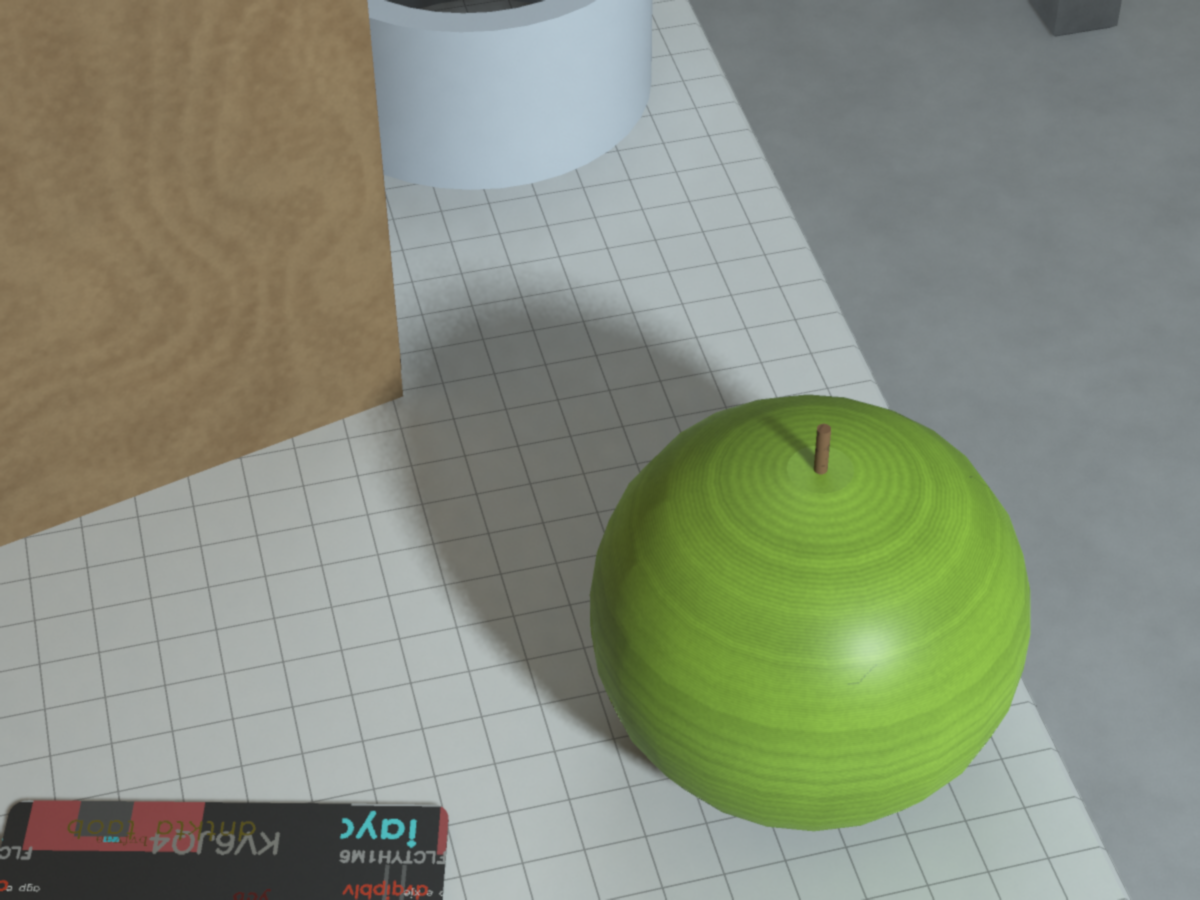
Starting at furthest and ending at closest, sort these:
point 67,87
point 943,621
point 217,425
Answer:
1. point 217,425
2. point 67,87
3. point 943,621

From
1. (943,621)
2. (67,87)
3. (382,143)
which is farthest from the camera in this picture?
(382,143)

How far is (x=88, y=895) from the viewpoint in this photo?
17.46 inches

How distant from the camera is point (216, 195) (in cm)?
47.5

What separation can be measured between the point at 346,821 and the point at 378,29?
0.672ft

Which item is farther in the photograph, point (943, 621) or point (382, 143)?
point (382, 143)

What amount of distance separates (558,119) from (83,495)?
6.14 inches

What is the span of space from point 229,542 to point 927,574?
0.170m

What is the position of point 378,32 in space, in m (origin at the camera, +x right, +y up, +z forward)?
(-0.053, 0.101, 0.565)

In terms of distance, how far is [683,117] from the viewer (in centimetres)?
61.3

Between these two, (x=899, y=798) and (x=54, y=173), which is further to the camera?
(x=54, y=173)

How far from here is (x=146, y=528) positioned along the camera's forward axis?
51.1cm

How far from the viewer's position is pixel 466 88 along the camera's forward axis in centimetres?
57.0

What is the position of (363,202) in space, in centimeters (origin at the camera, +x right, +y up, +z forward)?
(-5.0, 5.2, 49.6)

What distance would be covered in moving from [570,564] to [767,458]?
94mm

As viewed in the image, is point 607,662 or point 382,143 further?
point 382,143

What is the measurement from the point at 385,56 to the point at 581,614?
0.158 meters

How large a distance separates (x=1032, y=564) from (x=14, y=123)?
1.080 meters

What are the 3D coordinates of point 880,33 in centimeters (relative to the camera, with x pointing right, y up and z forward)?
(22.0, 32.7, 183.6)

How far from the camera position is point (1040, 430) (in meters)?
1.526

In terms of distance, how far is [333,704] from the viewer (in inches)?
18.76

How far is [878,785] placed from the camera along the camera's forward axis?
416 mm

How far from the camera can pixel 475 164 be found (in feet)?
1.925
